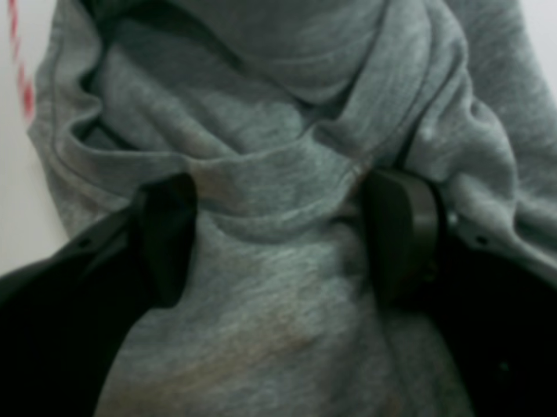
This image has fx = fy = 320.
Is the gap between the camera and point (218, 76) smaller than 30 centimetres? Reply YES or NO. YES
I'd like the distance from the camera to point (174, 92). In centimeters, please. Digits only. 11.4
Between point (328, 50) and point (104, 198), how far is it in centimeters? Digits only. 9.2
